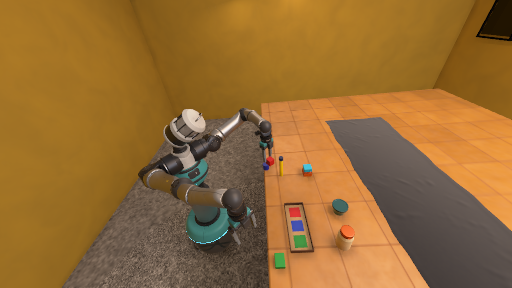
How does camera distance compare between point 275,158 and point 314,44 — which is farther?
point 314,44

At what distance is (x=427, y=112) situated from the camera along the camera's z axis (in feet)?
5.222

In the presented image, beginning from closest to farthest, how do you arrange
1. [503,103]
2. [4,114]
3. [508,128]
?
[4,114] < [508,128] < [503,103]

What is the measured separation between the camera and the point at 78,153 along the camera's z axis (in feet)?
5.338

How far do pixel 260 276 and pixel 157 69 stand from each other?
3.170m

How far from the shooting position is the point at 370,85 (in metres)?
3.101

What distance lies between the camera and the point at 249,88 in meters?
3.136

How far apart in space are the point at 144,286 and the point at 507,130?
290.0 centimetres

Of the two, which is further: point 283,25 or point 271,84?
point 271,84

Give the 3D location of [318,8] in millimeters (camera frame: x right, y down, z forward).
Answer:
(852, -1847, 2478)

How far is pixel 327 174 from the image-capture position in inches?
44.28

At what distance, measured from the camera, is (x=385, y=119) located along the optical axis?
1563mm

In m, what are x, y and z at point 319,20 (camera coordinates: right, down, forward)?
(0.893, -1.738, 2.558)

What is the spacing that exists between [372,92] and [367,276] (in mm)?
3271

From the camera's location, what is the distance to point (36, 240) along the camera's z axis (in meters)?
1.295

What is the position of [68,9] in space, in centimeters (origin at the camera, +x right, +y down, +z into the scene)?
(-168.2, -120.6, 163.1)

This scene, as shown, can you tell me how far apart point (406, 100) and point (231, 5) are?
2.417m

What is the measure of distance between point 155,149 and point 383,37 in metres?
3.786

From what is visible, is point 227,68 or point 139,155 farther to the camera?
point 227,68

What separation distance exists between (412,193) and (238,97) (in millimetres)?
2763

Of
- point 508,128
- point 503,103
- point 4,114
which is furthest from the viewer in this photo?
point 503,103

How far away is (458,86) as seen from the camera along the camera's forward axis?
2714 mm

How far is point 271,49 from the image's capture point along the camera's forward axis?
277.6 cm
